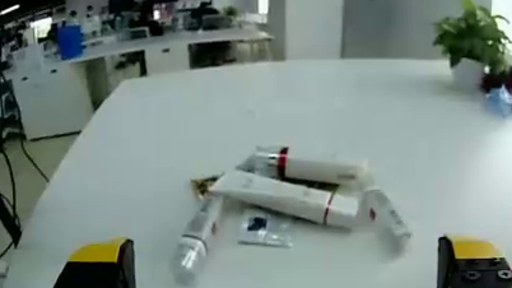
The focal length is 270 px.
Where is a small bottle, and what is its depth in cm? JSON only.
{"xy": [194, 242], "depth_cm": 25.2}
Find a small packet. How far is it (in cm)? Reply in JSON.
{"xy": [265, 227], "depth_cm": 30.9}
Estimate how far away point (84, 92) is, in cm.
207.1
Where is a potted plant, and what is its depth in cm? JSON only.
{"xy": [471, 38], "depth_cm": 77.2}
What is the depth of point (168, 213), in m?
0.326
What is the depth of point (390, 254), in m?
0.264
